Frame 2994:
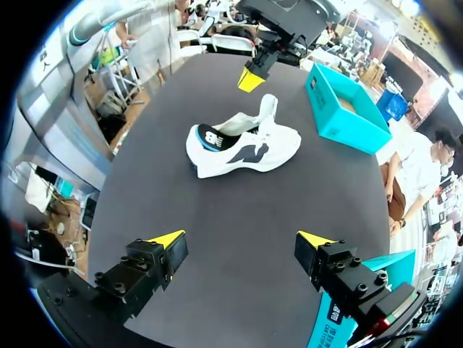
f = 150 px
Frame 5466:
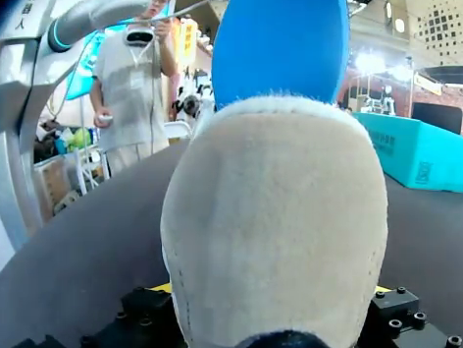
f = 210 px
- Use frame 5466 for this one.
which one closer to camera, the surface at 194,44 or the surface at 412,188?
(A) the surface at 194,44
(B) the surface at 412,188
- (B)
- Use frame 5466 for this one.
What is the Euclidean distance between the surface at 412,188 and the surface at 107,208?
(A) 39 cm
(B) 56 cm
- (B)
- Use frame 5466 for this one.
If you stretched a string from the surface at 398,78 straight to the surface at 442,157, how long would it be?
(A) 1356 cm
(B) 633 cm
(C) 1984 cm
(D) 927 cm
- (B)
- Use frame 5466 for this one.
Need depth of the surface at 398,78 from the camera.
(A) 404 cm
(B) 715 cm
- (A)
